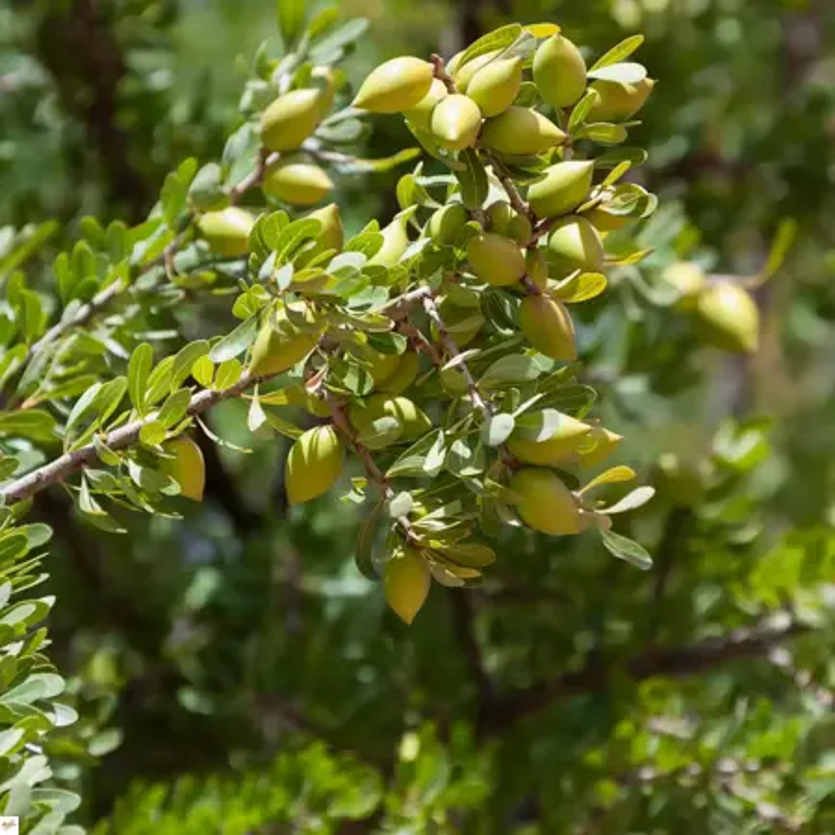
viewer distance to the green leaf at x=140, y=373 = 74.3cm
direct distance the green leaf at x=140, y=373–the fruit cluster at x=451, y=303 = 12.2cm
the spot at pixel x=299, y=115 distance from the unripe fruit at x=520, y=132 = 17.0cm
